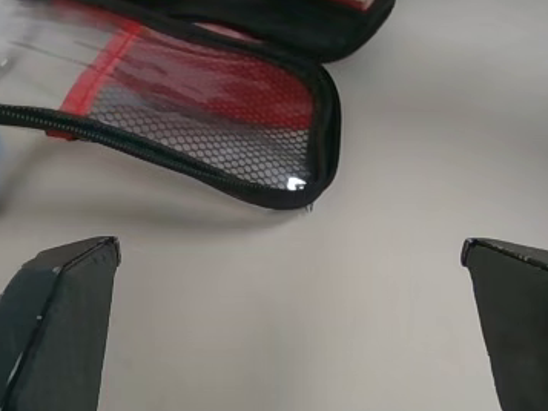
Operator: Camera-wise, the surface at [122, 149] or the surface at [126, 65], which is closer?
Robot: surface at [122, 149]
Operator: Depth of the surface at [332, 410] from the viewer? [millimeters] Just the number.
Robot: 194
Operator: Where along the depth axis is the surface at [293, 177], counting from the camera? [millimeters] Just the number.
Robot: 247
